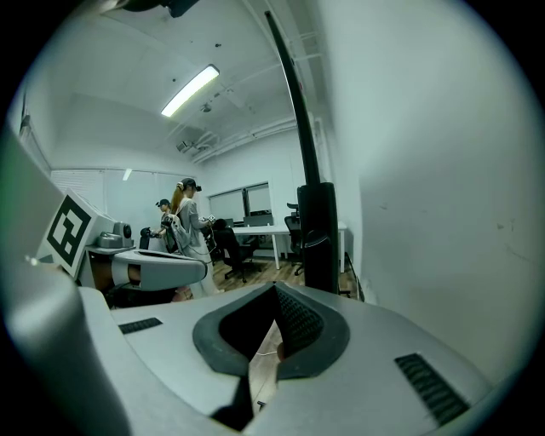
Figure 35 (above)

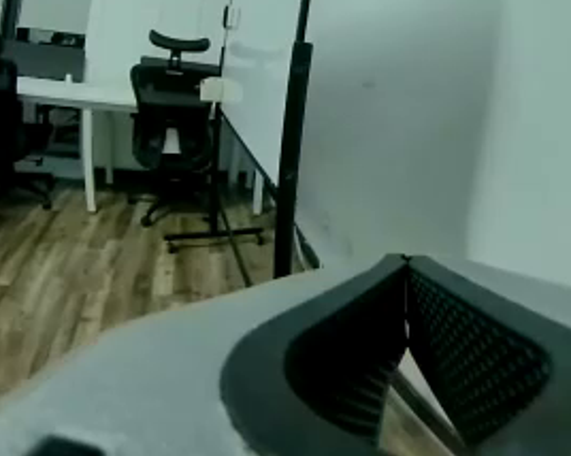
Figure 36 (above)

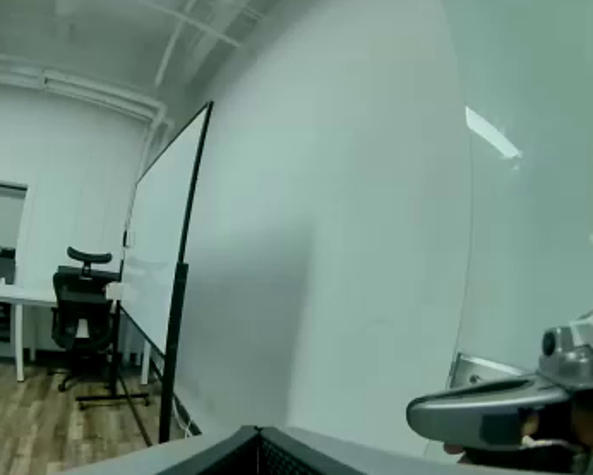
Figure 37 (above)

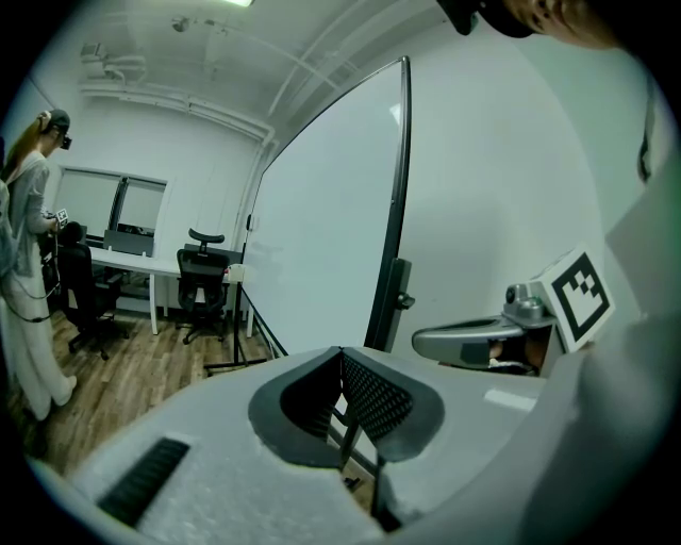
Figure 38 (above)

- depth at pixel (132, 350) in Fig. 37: 2.3 metres.
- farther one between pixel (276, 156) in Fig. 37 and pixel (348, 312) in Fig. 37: Pixel (276, 156) in Fig. 37.
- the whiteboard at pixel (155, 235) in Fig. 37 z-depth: 1.0 metres.
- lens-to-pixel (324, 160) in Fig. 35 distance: 2.5 metres.
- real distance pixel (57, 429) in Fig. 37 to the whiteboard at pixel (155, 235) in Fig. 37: 1.5 metres.
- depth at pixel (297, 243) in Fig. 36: 2.1 metres.
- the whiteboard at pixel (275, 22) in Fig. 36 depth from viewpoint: 0.7 metres.
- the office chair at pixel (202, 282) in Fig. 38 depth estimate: 1.3 metres.
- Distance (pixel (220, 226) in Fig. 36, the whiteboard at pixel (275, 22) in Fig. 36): 1.7 metres.
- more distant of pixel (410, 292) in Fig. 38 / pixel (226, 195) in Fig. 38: Pixel (226, 195) in Fig. 38.
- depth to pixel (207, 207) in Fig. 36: 2.5 metres.
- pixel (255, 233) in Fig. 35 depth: 2.4 metres.
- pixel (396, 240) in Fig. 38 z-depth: 0.2 metres.
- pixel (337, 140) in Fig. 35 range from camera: 2.1 metres.
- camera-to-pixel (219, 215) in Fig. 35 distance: 3.8 metres.
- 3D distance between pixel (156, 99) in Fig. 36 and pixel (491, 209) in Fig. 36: 1.9 metres.
